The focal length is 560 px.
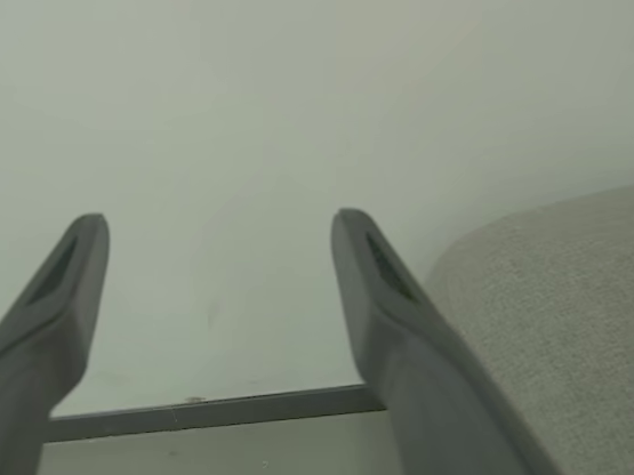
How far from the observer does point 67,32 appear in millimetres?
440

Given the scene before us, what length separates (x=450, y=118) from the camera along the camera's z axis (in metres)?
0.498

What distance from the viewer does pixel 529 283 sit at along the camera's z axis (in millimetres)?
365

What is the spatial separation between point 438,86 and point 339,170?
4.21 inches

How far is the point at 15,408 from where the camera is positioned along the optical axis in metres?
0.068

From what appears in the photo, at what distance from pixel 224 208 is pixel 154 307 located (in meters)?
0.163

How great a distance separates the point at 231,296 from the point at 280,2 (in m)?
0.313

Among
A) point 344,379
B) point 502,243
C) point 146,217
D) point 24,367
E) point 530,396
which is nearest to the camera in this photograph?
point 24,367

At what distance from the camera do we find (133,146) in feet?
1.656

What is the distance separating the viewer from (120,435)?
29.72 inches

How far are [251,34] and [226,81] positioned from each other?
0.045m

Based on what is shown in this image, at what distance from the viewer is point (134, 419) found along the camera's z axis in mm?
740

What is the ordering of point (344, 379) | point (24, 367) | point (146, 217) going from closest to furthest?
1. point (24, 367)
2. point (146, 217)
3. point (344, 379)

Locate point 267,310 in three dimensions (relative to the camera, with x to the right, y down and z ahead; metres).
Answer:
(-0.054, 0.079, 0.629)

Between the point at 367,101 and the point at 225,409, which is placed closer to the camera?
the point at 367,101

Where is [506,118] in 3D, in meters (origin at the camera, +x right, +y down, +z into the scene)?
(0.150, -0.098, 0.499)

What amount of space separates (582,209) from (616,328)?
0.120 metres

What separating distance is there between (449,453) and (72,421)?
2.593 ft

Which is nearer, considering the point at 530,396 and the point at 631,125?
the point at 530,396

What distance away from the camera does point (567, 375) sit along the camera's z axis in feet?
1.008

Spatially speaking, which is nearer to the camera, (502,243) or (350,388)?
(502,243)

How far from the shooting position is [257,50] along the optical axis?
45.6 centimetres

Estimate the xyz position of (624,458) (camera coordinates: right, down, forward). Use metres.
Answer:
(0.123, 0.090, 0.266)
